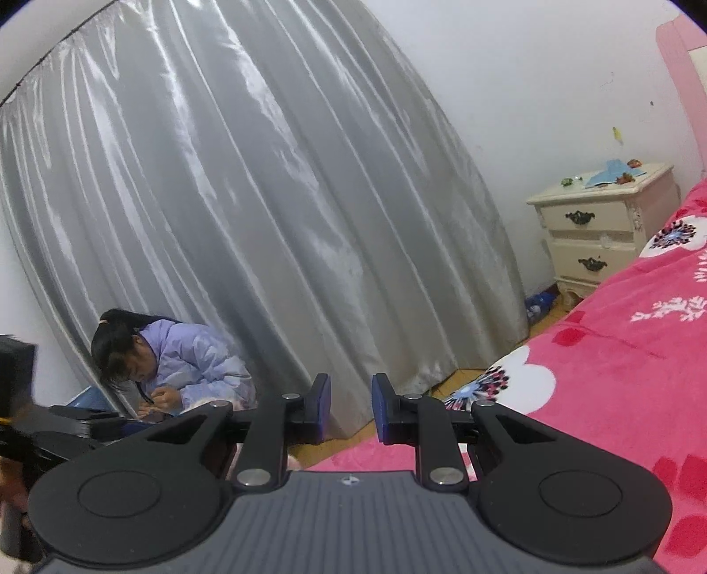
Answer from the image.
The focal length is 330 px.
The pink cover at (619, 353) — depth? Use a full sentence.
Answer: Relative to the camera, the pink cover at (619, 353) sits at a depth of 0.335m.
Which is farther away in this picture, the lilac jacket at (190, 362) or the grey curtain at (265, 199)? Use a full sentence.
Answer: Between the lilac jacket at (190, 362) and the grey curtain at (265, 199), the object deeper in the scene is the grey curtain.
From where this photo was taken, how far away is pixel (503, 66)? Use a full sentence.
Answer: Looking through the camera, pixel (503, 66) is about 1.040m away.
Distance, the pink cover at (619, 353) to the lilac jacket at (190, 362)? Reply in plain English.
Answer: Straight-line distance, the pink cover at (619, 353) to the lilac jacket at (190, 362): 1.064m.
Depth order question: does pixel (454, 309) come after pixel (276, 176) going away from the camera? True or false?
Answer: true
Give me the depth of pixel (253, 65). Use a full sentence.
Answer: The distance between the camera and pixel (253, 65) comes out to 0.998m.
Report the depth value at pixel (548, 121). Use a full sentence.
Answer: In camera coordinates, pixel (548, 121) has a depth of 1.084m.
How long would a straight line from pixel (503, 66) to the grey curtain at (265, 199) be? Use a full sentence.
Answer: In the real scene, pixel (503, 66) and the grey curtain at (265, 199) are separated by 1.155m, point to point.
